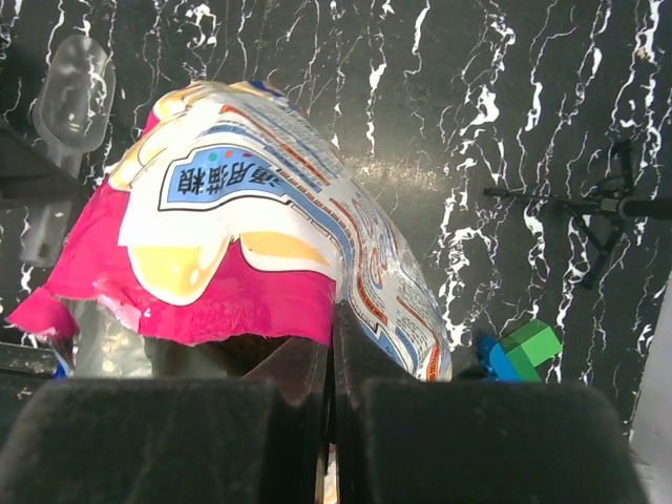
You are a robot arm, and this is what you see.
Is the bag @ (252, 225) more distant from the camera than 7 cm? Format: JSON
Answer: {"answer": true}
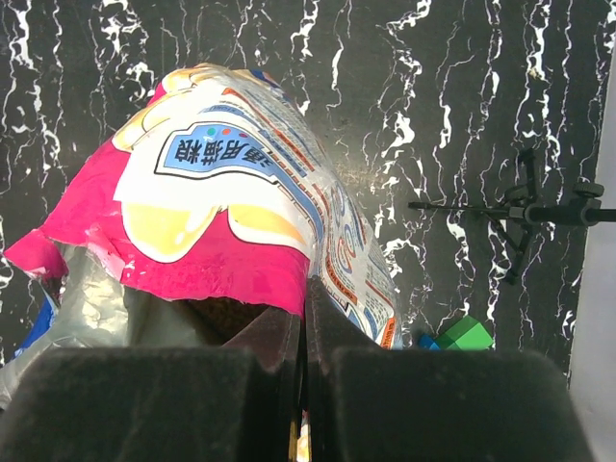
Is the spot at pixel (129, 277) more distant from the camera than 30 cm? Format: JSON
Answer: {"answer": false}
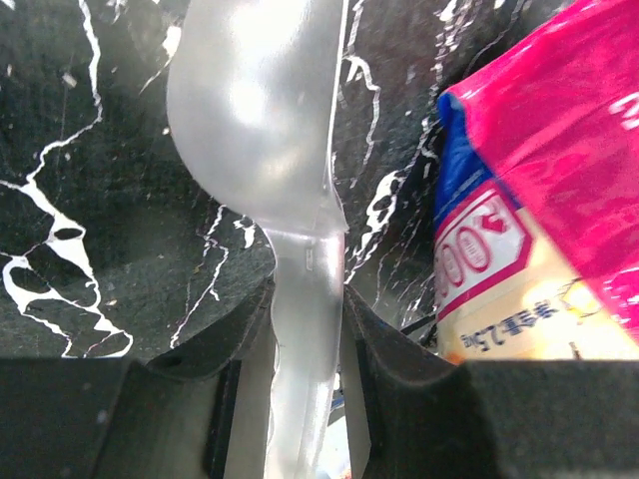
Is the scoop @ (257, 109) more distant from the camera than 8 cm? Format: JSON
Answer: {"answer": true}
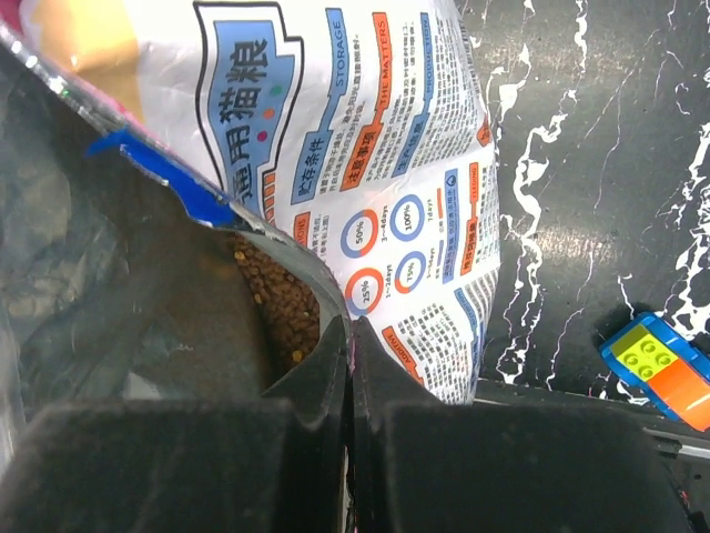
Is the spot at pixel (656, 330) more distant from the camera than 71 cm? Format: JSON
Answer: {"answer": false}
